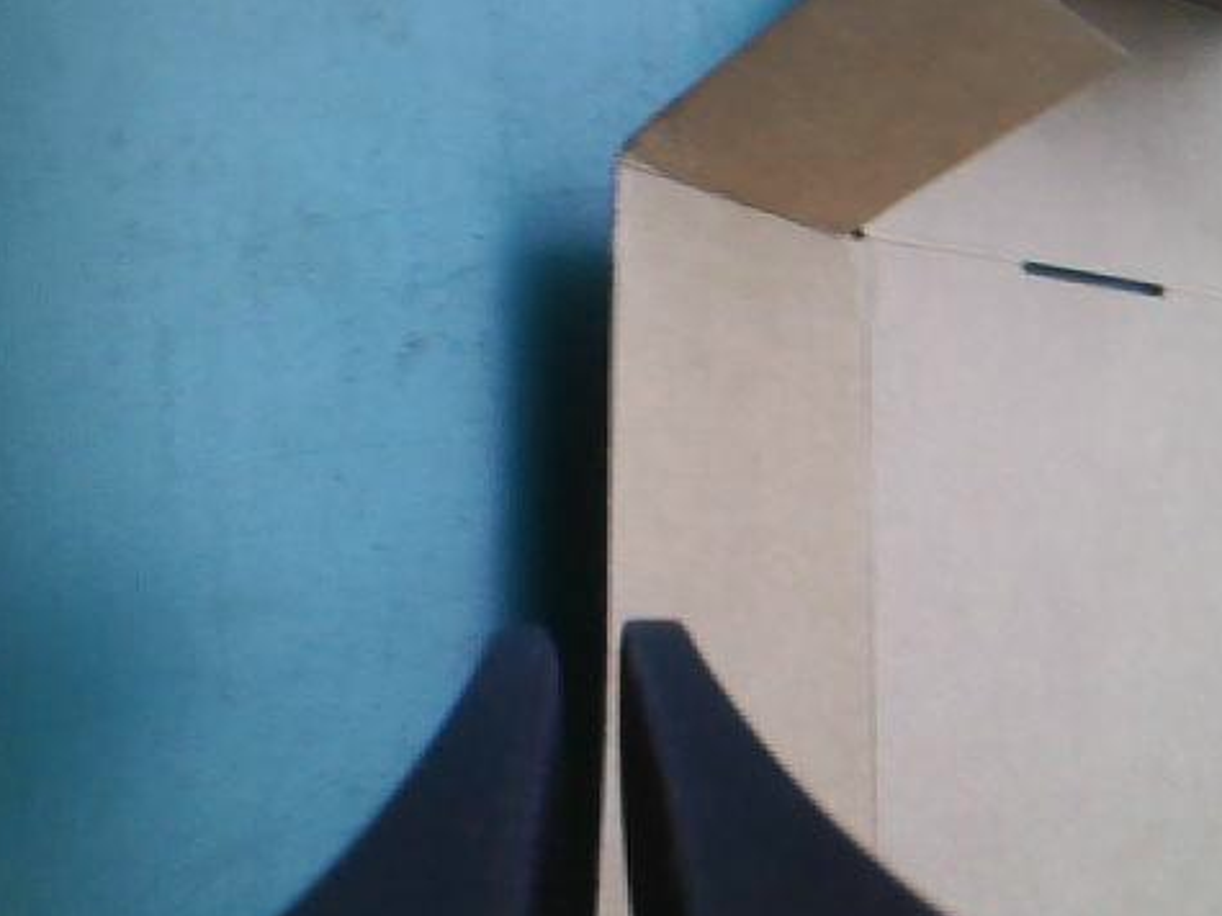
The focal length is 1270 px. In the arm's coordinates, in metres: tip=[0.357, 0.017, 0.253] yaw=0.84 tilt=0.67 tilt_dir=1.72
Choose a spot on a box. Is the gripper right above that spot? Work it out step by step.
Box: at (1002, 485)
Spot straight below the gripper: (215, 641)
Error right in the image ≈ 0.226 m
Error up in the image ≈ 0.033 m
Image right, in the arm's axes = (cos(yaw), sin(yaw)) = (cos(0.84), sin(0.84)) = (0.667, 0.745)
Image up, in the arm's axes = (-sin(yaw), cos(yaw)) = (-0.745, 0.667)
Move = error right × image right + error up × image up = 0.226 × (0.667, 0.745) + 0.033 × (-0.745, 0.667) = (0.126, 0.190) m
Goal = tip + move = (0.357, 0.017) + (0.126, 0.190) = (0.483, 0.207) m
Distance to move = √(0.126² + 0.190²) = 0.228 m
Lined up (within 0.02 m)? 0.228 ≥ 0.02, so no
